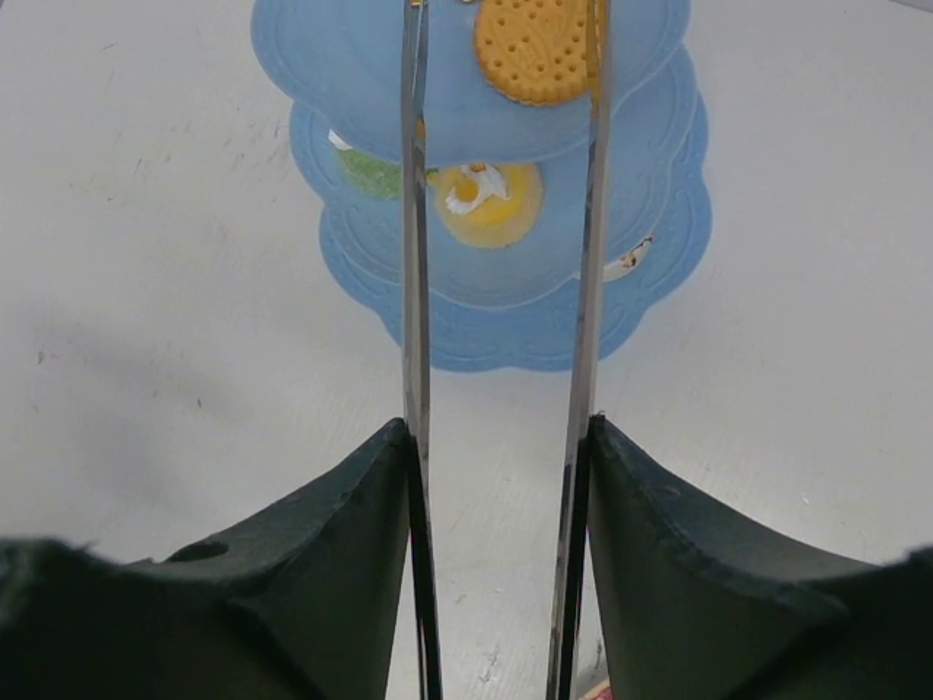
For someone standing across from the camera and looking straight back at it, is the orange biscuit located at (526, 50) to the right or left of the top tier located at (324, 40)?
left
Trading the positions of the orange biscuit located at (526, 50) and the top tier located at (324, 40), which of them, the orange biscuit located at (526, 50) or the top tier located at (324, 40), moves to the left?
the orange biscuit
